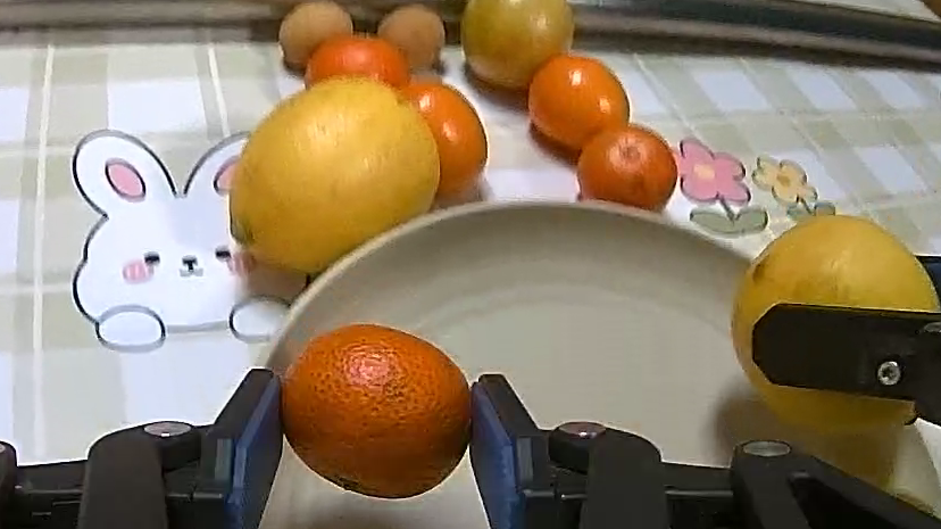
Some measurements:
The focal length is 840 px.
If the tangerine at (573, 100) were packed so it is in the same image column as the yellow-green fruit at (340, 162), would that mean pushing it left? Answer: yes
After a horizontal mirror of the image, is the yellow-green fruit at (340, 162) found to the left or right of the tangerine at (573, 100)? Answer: right
